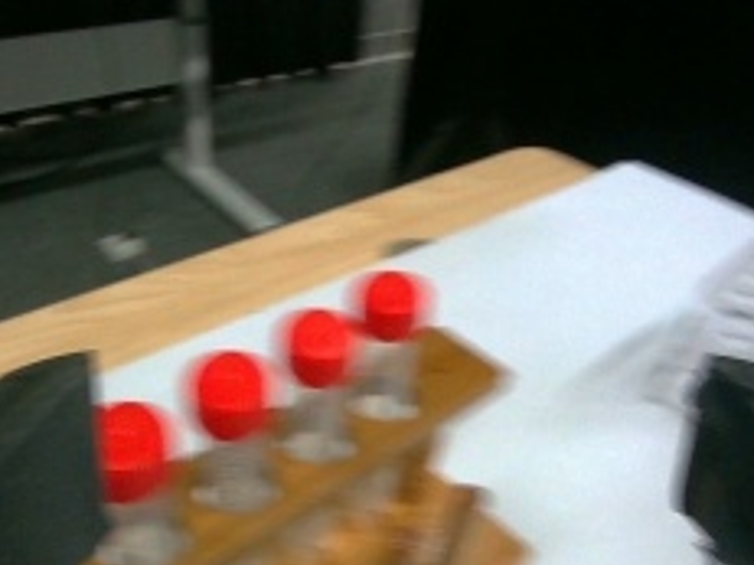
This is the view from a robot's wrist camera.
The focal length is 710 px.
need width of the red cap at (233, 373)
Use cm.
=> 1.6 cm.
What distance separates the red-capped test tube at (236, 488) from the red cap at (233, 373)? Use cm.
=> 3.5 cm.
In this picture, how far from the camera is the red cap at (233, 373)? Use cm.
=> 16.8 cm.
